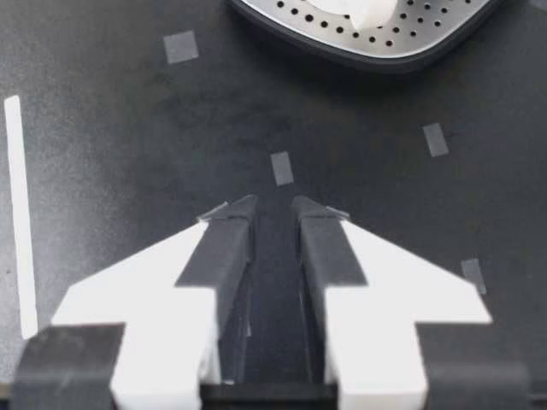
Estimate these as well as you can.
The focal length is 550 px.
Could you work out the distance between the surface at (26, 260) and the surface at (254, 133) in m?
0.15 m

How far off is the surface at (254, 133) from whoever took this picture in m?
0.32 m

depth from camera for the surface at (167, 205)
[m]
0.31 m

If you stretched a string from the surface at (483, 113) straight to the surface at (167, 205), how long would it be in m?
0.19 m

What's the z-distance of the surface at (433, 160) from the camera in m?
0.31 m

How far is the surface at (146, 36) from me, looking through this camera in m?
0.34 m

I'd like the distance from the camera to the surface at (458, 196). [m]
0.31 m

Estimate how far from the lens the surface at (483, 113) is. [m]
0.31 m

